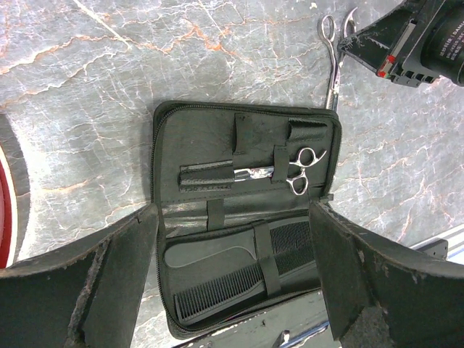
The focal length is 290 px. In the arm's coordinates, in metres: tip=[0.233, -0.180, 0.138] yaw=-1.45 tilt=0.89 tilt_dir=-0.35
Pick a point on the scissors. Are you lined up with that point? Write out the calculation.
Scissors: pixel (249, 173)
Going straight down, the gripper lands at: (168, 182)
Offset right in the picture: about 0.081 m
Offset up in the picture: about 0.004 m
Picture right, in the arm's axes = (cos(yaw), sin(yaw)) = (cos(-1.45), sin(-1.45)) = (0.121, -0.993)
Picture up, in the arm's axes = (-sin(yaw), cos(yaw)) = (0.993, 0.121)
Move = offset right * picture right + offset up * picture up = 0.081 * (0.121, -0.993) + 0.004 * (0.993, 0.121) = (0.014, -0.080) m
Target = tip + move = (0.233, -0.180) + (0.014, -0.080) = (0.247, -0.260) m
Length of the move = sqrt(0.014^2 + (-0.080)^2) = 0.081 m
Lined up (within 0.02 m)? 0.081 >= 0.02, so no
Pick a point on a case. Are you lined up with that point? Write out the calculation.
Case: pixel (234, 250)
Going straight down, the gripper lands at: (168, 182)
Offset right in the picture: about 0.062 m
Offset up in the picture: about -0.072 m
Picture right, in the arm's axes = (cos(yaw), sin(yaw)) = (cos(-1.45), sin(-1.45)) = (0.121, -0.993)
Picture up, in the arm's axes = (-sin(yaw), cos(yaw)) = (0.993, 0.121)
Move = offset right * picture right + offset up * picture up = 0.062 * (0.121, -0.993) + (-0.072) * (0.993, 0.121) = (-0.064, -0.070) m
Target = tip + move = (0.233, -0.180) + (-0.064, -0.070) = (0.169, -0.250) m
Length of the move = sqrt((-0.064)^2 + (-0.070)^2) = 0.095 m
Lined up (within 0.02 m)? 0.095 >= 0.02, so no
